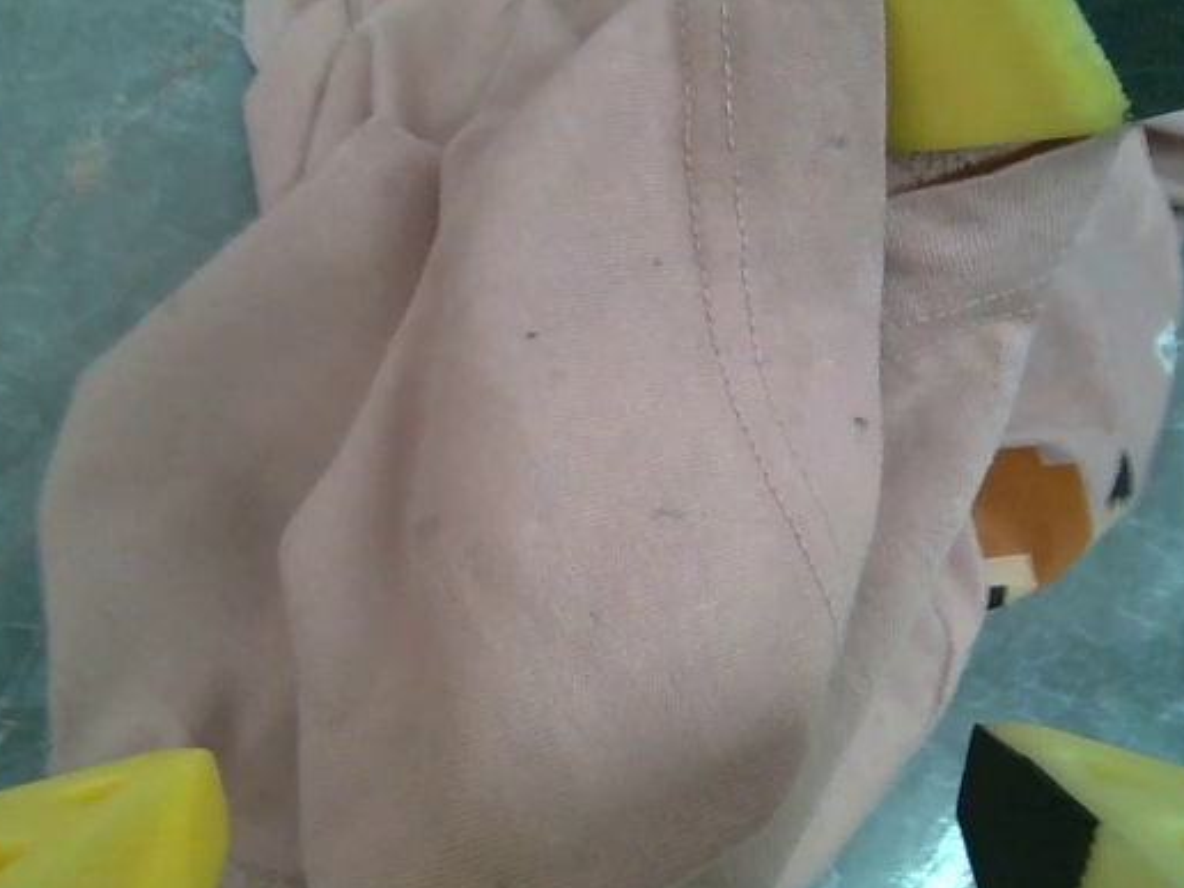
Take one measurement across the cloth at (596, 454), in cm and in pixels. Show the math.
Real span ≈ 16.9 cm
Endpoints: (227, 246), (962, 662)
Span in pixels = √((962 - 227)² + (662 - 246)²) = 845 px
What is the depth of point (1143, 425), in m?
0.238
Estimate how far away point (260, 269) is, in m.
0.156
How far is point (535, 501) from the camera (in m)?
0.105
